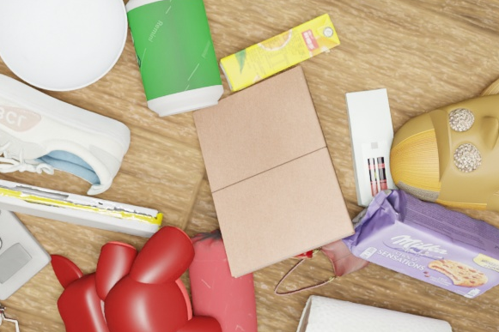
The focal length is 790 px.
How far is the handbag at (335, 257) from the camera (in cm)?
94.9
